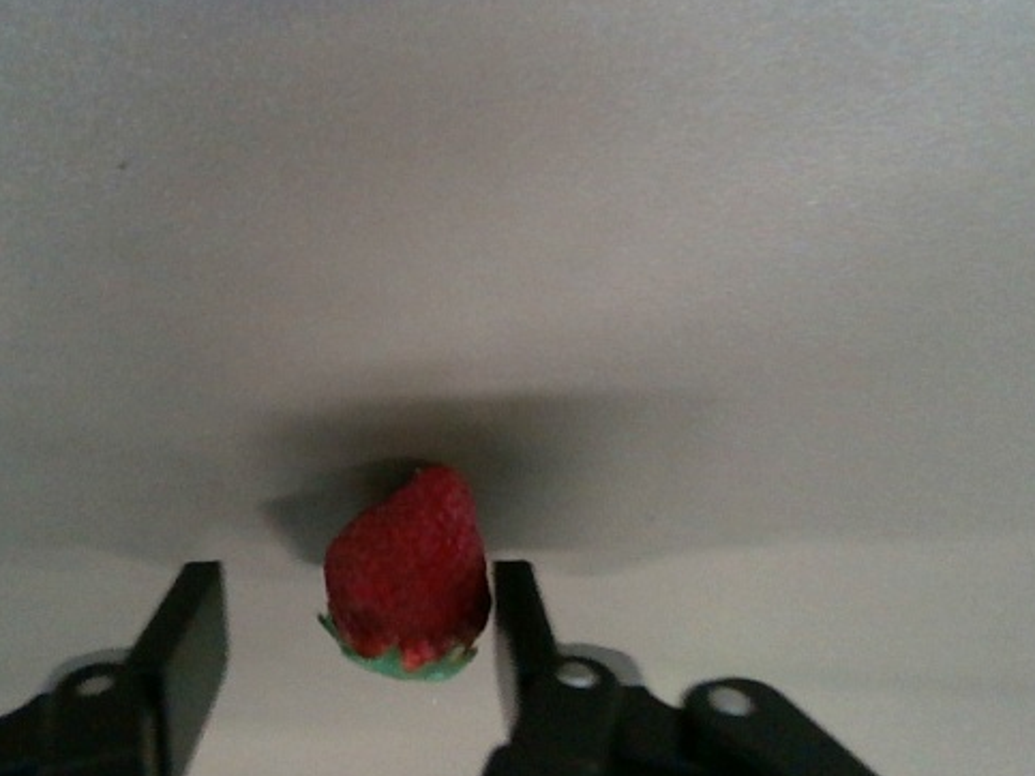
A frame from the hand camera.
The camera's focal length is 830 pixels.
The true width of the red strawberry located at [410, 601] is 2.9cm.
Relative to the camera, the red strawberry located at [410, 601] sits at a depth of 14.1cm.
